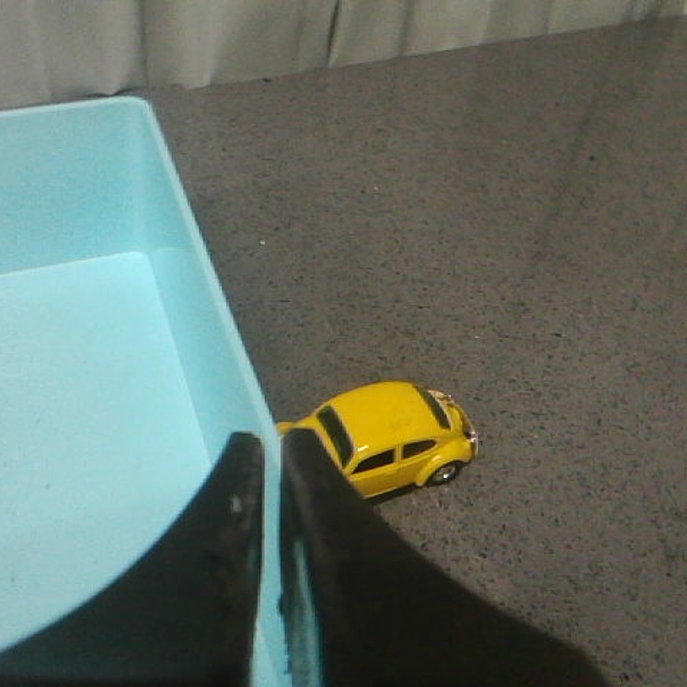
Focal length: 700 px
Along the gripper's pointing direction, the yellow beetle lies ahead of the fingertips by eighteen centimetres.
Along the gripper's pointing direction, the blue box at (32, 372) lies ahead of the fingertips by twenty-four centimetres.
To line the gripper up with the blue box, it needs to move twelve centimetres to the left.
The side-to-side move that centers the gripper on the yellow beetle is six centimetres to the right.
